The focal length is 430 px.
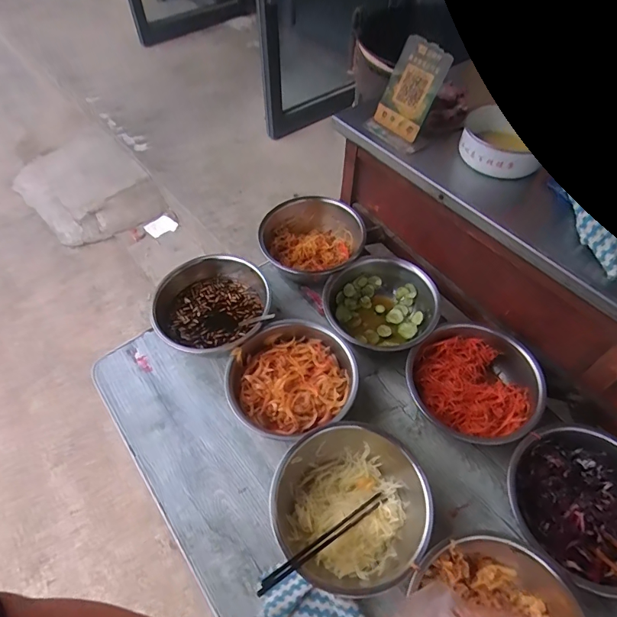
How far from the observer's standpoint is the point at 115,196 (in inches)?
74.03

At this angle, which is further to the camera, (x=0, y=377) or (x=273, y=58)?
(x=273, y=58)

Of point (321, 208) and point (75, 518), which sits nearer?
point (321, 208)

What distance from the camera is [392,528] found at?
0.606m

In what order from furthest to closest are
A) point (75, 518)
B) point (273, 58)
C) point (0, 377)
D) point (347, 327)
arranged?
point (273, 58) > point (0, 377) > point (75, 518) > point (347, 327)

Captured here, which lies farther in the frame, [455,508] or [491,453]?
[491,453]

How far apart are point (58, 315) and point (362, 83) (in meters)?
1.379

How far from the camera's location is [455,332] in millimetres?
740

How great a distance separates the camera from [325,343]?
0.749 meters

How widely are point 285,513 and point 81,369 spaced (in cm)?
123.4

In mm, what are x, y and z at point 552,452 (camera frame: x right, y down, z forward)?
(362, 214, 641)

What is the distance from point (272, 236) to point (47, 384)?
3.783ft

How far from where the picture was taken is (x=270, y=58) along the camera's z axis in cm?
199.6

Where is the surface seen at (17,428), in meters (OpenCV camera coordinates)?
(-0.986, 0.406, 1.463)

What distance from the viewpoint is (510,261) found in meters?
0.658

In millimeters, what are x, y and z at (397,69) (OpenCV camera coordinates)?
(151, -405, 730)

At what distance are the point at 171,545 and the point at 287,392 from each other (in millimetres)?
881

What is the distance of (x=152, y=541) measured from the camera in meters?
1.267

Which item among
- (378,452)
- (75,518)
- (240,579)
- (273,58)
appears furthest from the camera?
(273,58)

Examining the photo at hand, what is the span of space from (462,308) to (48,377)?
1459 millimetres

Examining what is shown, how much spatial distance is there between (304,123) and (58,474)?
175.6 cm

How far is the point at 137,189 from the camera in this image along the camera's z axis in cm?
187.0

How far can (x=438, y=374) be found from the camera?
0.717 metres
